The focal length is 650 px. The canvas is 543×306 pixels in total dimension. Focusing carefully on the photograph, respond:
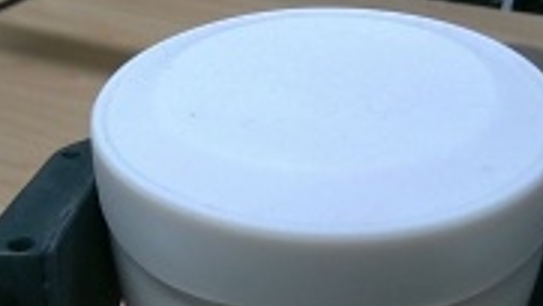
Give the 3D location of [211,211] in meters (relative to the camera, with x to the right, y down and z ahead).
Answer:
(-0.006, 0.006, 0.063)

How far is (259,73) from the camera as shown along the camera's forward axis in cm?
8.6

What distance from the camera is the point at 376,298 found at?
0.065 m

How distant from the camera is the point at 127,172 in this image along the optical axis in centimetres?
6.9

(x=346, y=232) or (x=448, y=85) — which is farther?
(x=448, y=85)

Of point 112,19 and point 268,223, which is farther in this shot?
point 112,19

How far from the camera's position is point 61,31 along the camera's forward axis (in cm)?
54.9

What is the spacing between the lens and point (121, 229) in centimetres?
7.5

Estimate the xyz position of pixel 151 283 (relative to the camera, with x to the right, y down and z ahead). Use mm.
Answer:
(-14, 15, 74)

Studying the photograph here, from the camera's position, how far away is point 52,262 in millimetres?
70

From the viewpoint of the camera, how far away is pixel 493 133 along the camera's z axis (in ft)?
0.244

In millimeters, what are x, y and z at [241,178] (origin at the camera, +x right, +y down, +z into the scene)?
(-3, 3, 67)

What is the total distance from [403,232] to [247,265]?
0.015 meters

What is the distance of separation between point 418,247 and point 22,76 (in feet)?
1.504

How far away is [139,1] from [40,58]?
145mm

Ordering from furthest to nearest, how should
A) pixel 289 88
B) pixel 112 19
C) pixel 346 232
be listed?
pixel 112 19 > pixel 289 88 > pixel 346 232

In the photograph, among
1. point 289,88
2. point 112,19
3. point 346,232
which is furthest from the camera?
point 112,19

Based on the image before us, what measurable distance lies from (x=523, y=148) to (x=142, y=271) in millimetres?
44

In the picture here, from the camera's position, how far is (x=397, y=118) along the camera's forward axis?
77 mm

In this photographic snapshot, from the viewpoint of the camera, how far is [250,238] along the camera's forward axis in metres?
0.062

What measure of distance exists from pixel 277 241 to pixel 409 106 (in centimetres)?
2.8
